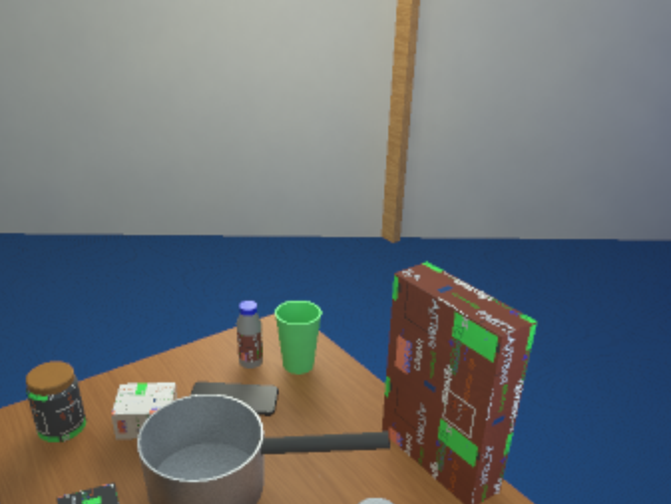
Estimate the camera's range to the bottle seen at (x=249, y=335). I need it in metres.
1.090 metres
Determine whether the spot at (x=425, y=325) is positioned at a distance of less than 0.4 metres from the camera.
nope
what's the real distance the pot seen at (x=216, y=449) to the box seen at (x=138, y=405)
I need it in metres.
0.139 metres
